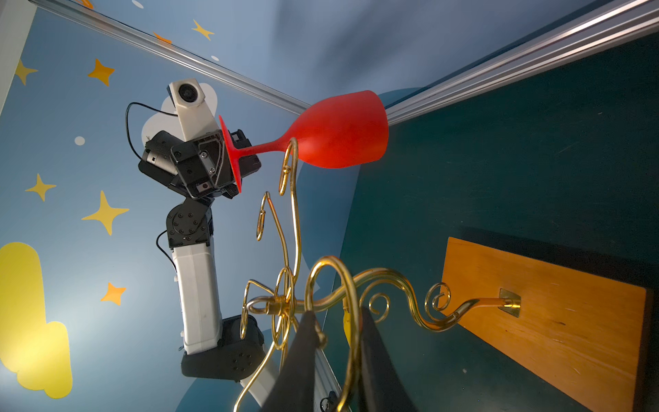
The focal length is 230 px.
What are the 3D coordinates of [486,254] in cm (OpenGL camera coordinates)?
(23.3, -8.6, -34.5)

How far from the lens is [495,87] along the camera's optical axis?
37.7cm

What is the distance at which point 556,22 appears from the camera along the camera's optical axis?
309mm

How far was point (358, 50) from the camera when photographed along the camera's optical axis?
471 mm

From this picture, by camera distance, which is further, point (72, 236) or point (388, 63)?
point (72, 236)

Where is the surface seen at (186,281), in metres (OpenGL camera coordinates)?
(-0.231, -0.131, -0.369)

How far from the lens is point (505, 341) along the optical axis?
29.8cm

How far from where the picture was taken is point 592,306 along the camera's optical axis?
9.44 inches

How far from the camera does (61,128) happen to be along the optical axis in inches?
23.71

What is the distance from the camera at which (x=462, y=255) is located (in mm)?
380

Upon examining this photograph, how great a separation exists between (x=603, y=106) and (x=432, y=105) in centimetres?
24.5

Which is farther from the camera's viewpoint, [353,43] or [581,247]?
[353,43]

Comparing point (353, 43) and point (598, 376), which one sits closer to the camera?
point (598, 376)

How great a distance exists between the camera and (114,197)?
2.130 feet

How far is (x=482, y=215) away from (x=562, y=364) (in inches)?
7.52

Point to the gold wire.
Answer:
(355, 321)

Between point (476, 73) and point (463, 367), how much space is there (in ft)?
1.422

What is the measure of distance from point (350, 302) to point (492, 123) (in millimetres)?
441
